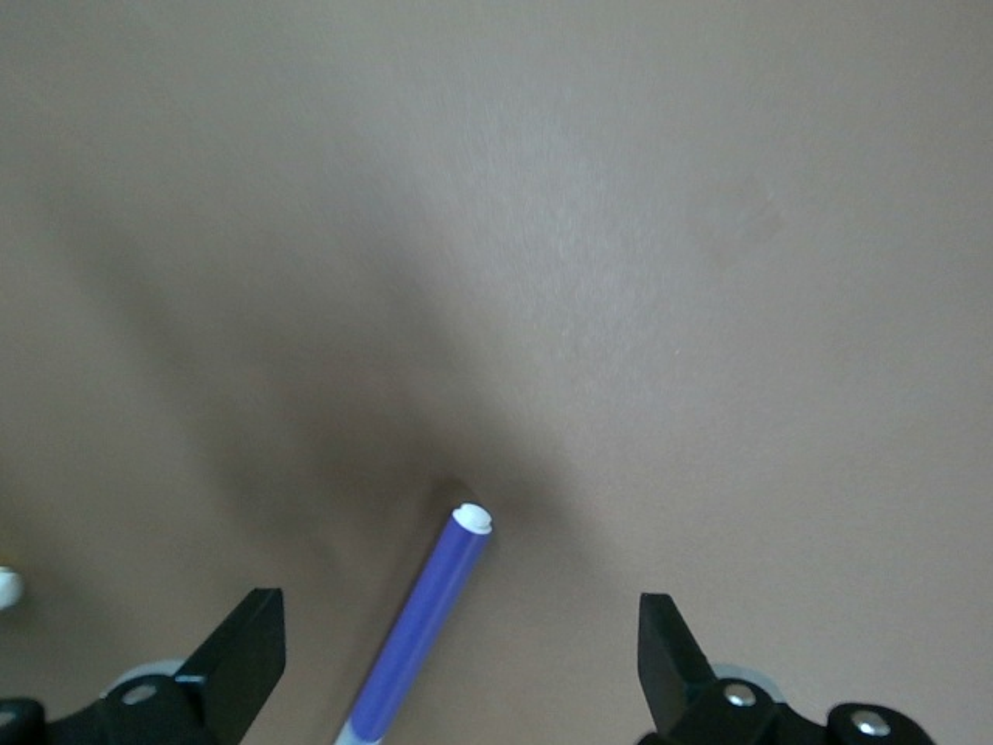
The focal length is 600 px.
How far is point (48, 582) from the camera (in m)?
0.219
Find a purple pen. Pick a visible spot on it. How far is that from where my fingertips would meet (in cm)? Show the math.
Where the fingertips would meet: at (463, 606), depth ≈ 16.4 cm
Purple pen: at (415, 623), depth ≈ 21.6 cm
Forward = object depth - fingertip depth = 21.6 - 16.4 = 5.2 cm
Right of the fingertips ≈ -2.1 cm
Down from the fingertips ≈ 2.6 cm
Distance = sqrt(forward^2 + right^2 + down^2) = sqrt(5.2^2 + (-2.1)^2 + 2.6^2) = 6.2 cm
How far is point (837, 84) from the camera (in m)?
0.208
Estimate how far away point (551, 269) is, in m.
0.212
